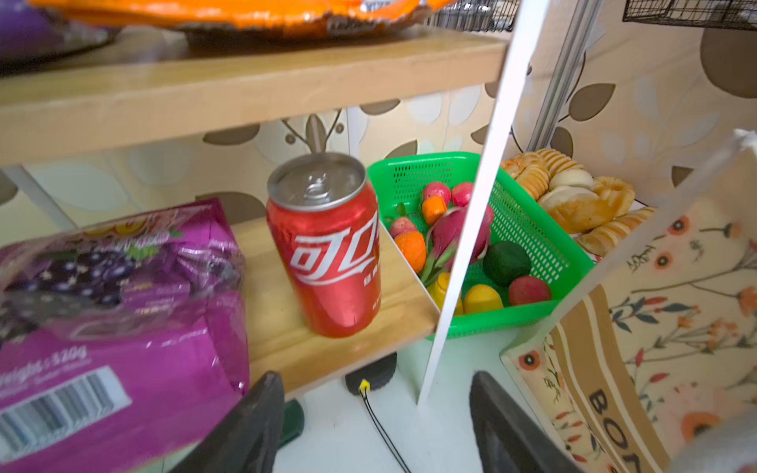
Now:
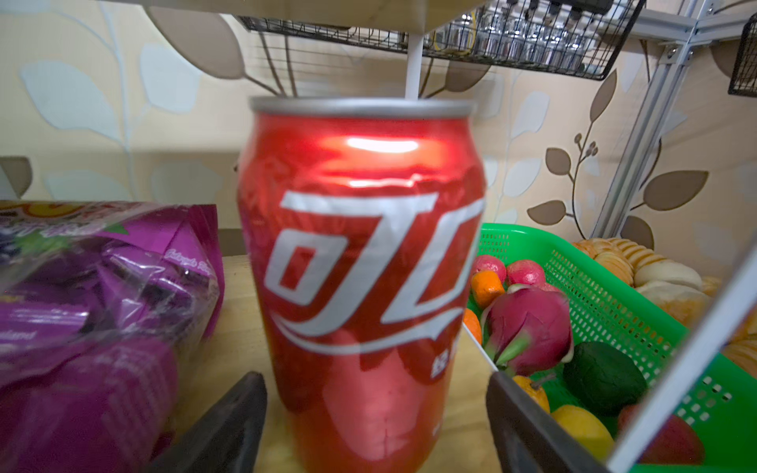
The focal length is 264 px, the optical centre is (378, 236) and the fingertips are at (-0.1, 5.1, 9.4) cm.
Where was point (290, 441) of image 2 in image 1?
[308, 321]
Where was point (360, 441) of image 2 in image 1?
[338, 317]
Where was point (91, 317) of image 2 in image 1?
[191, 286]
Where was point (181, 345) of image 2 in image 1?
[239, 290]
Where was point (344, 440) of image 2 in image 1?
[332, 318]
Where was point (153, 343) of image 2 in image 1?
[231, 291]
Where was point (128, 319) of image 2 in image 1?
[206, 283]
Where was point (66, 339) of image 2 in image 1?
[188, 298]
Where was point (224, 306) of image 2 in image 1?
[246, 262]
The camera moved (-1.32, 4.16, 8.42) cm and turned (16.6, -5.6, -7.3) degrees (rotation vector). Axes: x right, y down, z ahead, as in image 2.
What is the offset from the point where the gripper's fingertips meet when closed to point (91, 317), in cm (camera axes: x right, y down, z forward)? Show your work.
In image 1: (191, 286)
Lens distortion: small
With the camera's turn undone = (191, 286) rotated by (-16.6, 5.6, 7.3) degrees = (204, 341)
Disparity in x = 204 - 91 = 113 px
Pixels from centre = 204 - 378 = -174 px
Depth = (focal length × move right - pixels from centre × move ahead) / disparity = (264 × (-1.32) - (-174) × 8.42) / 113 = (-348.48 - (-1465.08)) / 113 = 1116.6 / 113 = 9.9 cm
Right of the camera ≈ -10.8 cm
Down from the camera ≈ 2.8 cm
From the fingertips = (right, down, depth) - fingertips = (-10.8, 2.8, 9.9) - (-0.1, 5.1, 9.4) = (-10.7, -2.3, 0.5) cm
Between the fingers? no
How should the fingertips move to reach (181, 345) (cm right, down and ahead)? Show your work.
In image 1: (239, 290)
Lens distortion: small
With the camera's turn undone = (239, 290) rotated by (-16.6, 5.6, 7.3) degrees = (248, 354)
Disparity in x = 248 - 181 = 67 px
Pixels from centre = 248 - 378 = -130 px
Depth = (focal length × move right - pixels from centre × move ahead) / disparity = (264 × (-1.32) - (-130) × 8.42) / 67 = (-348.48 - (-1094.6)) / 67 = 746.12 / 67 = 11.1 cm
Right of the camera ≈ -8.3 cm
Down from the camera ≈ 4.3 cm
From the fingertips = (right, down, depth) - fingertips = (-8.3, 4.3, 11.1) - (-0.1, 5.1, 9.4) = (-8.2, -0.8, 1.7) cm
Between the fingers? no
